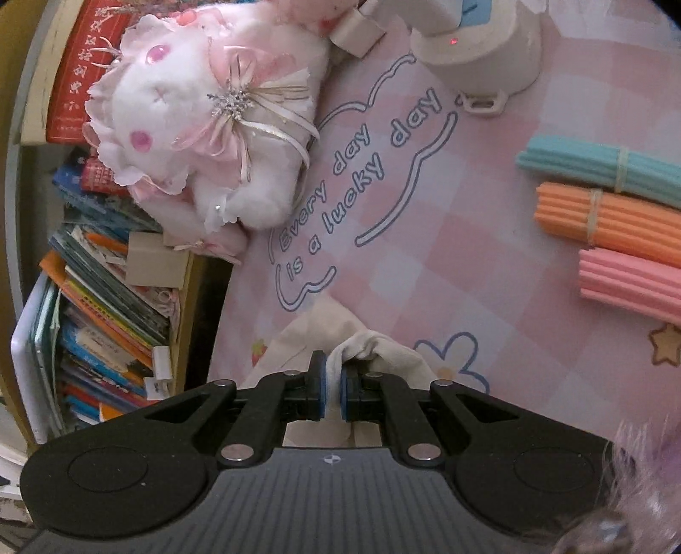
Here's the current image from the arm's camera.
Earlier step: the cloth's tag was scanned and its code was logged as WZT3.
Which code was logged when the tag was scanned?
WZT3
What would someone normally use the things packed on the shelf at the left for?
Reading
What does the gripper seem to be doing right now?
It seems to be gripping a piece of pale cloth between its jaws.
distance from camera to the spot at pixel (559, 217)? Report lengths in mm. Leave out the unit.
75
What's farther from the viewpoint: the white plush rabbit near (199, 122) or the pink checked mat near (468, 255)?
white plush rabbit
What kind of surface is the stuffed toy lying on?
It is lying on a pink and white checked covering with printed words and drawings.
Calculate the distance from the pink checked mat near (468, 255) to the white plush rabbit near (199, 122). Report lengths in mm. Leave out the unit.
168
